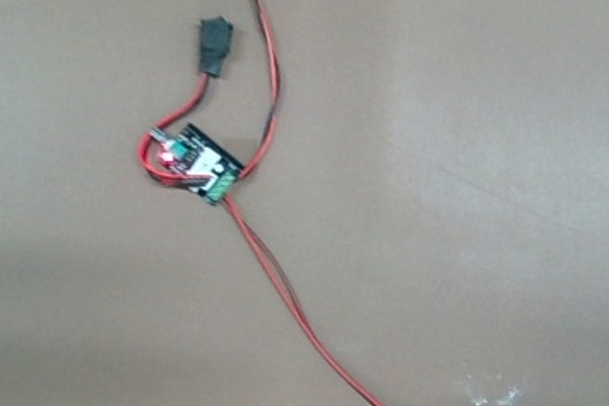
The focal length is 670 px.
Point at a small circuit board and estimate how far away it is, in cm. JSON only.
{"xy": [192, 155], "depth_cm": 44.8}
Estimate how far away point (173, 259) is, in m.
0.463
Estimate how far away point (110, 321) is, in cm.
46.2
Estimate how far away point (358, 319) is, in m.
0.474
